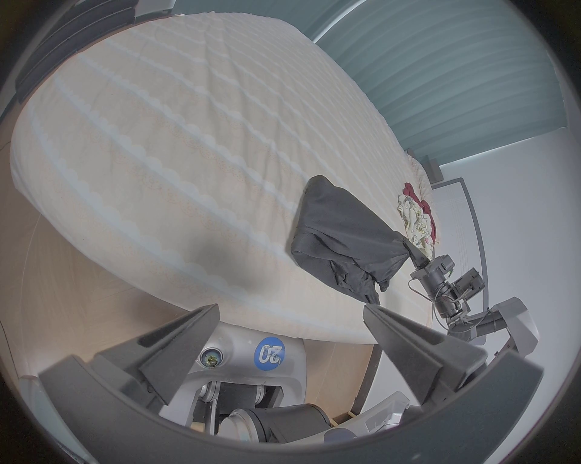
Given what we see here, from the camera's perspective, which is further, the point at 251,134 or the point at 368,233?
the point at 368,233

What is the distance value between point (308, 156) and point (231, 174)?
176mm

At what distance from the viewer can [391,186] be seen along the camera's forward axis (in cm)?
60.3

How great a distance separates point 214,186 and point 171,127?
0.362 feet

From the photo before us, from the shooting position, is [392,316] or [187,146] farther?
[187,146]

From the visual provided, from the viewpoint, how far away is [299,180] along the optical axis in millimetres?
277

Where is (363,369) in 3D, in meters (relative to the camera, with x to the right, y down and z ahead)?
(0.611, 1.147, 0.967)

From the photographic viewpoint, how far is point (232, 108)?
218 mm

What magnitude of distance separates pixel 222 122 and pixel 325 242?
247 mm

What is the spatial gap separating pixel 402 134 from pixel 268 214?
1.868m

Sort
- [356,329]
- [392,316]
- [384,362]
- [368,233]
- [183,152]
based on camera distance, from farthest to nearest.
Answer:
[384,362] → [356,329] → [368,233] → [183,152] → [392,316]

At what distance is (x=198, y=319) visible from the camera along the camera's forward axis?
0.231 ft

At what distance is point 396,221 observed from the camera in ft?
1.814

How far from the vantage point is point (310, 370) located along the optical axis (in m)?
0.713

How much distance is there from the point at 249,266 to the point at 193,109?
251 millimetres

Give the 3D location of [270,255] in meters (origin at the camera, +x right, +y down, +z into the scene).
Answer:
(-0.026, 0.032, 0.217)

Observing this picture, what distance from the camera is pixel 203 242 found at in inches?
6.65

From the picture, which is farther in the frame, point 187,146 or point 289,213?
point 289,213

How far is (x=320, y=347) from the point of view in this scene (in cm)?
78.1

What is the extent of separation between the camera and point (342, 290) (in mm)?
281

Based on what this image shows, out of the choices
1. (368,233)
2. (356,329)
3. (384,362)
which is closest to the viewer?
(368,233)

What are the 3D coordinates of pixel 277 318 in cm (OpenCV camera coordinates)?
(-1.9, 12.6, 21.3)

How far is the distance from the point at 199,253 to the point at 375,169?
622mm
